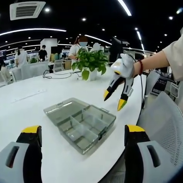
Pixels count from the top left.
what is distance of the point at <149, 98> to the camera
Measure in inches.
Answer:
roughly 82.1in
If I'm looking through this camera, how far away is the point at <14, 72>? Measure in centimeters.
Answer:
roughly 110.7cm
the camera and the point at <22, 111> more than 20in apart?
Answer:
no
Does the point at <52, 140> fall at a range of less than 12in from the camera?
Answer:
yes
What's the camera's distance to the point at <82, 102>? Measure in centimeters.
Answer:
roughly 35.0cm
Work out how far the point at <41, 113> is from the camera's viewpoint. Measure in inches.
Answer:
roughly 11.8in
